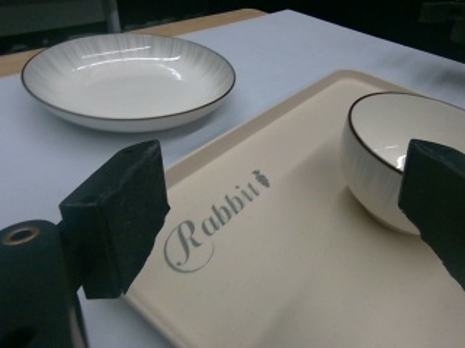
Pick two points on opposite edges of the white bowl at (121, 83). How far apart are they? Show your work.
Physical size ≈ 17.2 cm
Edge pixels: (22, 82), (234, 82)
Size in the image = 234 - 22 = 212 px
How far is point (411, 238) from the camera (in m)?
0.213
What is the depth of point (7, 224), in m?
0.181
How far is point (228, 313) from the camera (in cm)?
15.9
